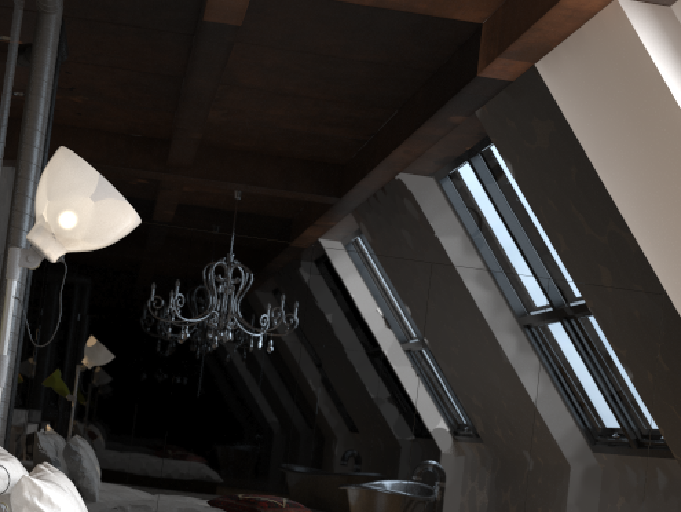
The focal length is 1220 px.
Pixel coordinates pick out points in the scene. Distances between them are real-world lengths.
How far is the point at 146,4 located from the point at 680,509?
13.2 ft

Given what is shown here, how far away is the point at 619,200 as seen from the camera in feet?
22.7

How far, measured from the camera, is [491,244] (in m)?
6.83

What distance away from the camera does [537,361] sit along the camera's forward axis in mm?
6798

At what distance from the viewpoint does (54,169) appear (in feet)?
9.16

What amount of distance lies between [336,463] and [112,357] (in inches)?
52.3

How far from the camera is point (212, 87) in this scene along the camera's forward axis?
6644 mm

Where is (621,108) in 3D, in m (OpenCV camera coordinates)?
(1.41, -0.74, 6.41)

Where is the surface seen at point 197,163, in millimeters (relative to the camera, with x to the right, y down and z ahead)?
(-772, -500, 6577)

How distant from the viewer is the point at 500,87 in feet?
22.8

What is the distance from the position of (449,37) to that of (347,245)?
130 cm

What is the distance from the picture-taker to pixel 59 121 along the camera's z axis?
646cm

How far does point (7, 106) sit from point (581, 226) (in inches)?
127

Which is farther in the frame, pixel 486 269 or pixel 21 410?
pixel 486 269

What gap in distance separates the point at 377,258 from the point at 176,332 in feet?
3.83

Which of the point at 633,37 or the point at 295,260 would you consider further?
the point at 295,260

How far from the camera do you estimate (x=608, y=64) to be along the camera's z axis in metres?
6.31

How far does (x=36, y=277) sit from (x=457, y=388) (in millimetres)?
2345

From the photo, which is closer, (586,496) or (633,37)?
(633,37)

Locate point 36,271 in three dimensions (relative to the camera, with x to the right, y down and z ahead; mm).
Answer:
(-1603, 80, 6335)

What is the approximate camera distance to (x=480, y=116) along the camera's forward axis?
6.91 m
